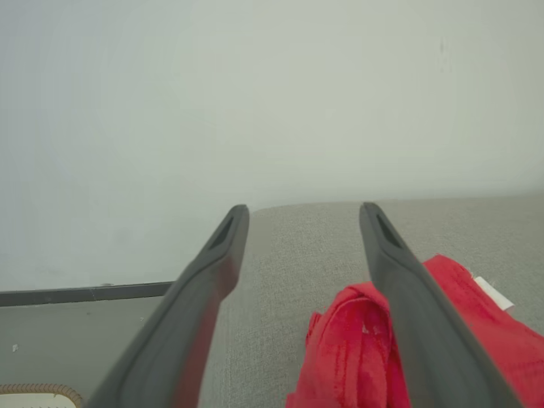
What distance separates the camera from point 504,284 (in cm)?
28.4

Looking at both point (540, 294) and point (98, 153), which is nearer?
point (540, 294)

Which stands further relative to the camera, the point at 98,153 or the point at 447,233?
the point at 98,153

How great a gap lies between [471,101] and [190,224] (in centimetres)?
58.2

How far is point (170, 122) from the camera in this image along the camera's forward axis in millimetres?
459

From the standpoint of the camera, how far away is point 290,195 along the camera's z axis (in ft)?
1.85

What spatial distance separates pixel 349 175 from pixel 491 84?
29.0 cm

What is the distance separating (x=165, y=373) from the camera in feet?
0.18

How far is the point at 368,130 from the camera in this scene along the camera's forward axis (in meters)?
0.49

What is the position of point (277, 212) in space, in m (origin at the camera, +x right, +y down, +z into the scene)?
(0.011, 0.013, 0.431)

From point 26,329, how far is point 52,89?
1.726 ft

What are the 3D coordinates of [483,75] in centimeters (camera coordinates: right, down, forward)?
(36.1, -22.0, 43.8)

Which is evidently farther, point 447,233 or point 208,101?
point 208,101

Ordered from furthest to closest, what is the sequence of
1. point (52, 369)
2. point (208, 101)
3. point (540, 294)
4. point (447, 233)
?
point (52, 369) → point (208, 101) → point (447, 233) → point (540, 294)

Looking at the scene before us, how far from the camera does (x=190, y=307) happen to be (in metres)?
0.07

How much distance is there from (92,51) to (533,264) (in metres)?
0.65

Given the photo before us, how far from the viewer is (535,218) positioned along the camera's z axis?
407mm

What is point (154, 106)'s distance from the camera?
1.449 feet

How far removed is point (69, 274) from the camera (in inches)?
25.19

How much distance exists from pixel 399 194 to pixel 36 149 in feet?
2.21

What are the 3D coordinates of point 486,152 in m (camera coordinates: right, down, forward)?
(0.438, -0.106, 0.530)

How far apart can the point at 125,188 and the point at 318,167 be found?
0.36m

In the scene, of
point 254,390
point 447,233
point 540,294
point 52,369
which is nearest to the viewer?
point 254,390
